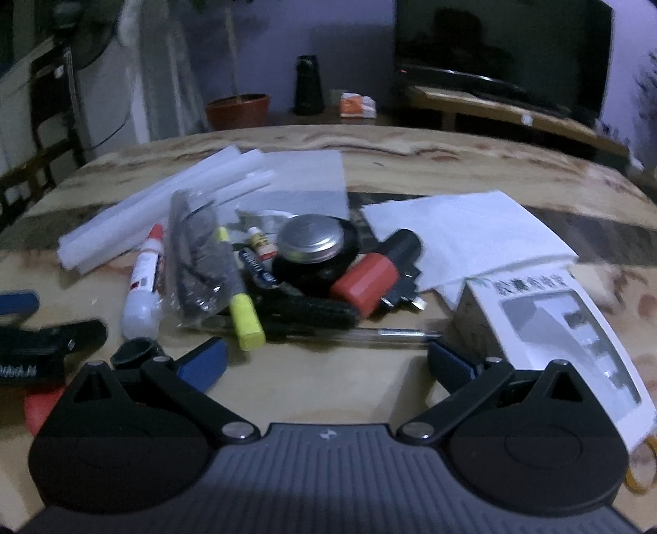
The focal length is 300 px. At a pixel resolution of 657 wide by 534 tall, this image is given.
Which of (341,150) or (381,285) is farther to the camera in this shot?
(341,150)

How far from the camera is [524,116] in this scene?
0.872 metres

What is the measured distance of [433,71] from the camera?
0.949 metres

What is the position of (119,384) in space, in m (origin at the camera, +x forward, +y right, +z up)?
(0.064, -0.057, -0.032)

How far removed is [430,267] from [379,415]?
0.109m

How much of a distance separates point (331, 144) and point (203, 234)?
296mm

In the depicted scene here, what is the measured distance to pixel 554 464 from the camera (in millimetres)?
37

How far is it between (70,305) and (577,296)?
0.372m

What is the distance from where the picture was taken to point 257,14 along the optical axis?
1031 millimetres

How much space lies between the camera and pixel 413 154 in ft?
1.316

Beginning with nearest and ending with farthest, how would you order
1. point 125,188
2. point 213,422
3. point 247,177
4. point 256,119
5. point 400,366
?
point 213,422 < point 400,366 < point 247,177 < point 125,188 < point 256,119

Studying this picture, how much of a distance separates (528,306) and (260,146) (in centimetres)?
41.9

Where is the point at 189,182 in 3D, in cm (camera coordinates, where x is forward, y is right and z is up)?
(25.4, -12.8, 7.8)

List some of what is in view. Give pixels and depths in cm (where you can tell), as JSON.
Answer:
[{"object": "round tin", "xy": [308, 243], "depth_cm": 17.6}, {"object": "white paper sheet", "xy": [465, 235], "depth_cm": 22.7}, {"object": "crumpled clear bag", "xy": [198, 263]}, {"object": "yellow highlighter", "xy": [243, 317], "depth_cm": 15.1}, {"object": "glue bottle", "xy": [144, 280], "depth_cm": 17.4}, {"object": "red-and-black plug", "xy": [370, 280], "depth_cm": 17.1}]

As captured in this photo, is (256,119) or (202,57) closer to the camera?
(256,119)

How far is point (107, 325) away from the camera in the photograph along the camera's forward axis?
17.4cm

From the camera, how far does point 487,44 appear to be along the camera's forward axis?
0.836m

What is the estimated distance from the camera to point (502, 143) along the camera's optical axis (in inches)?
19.22
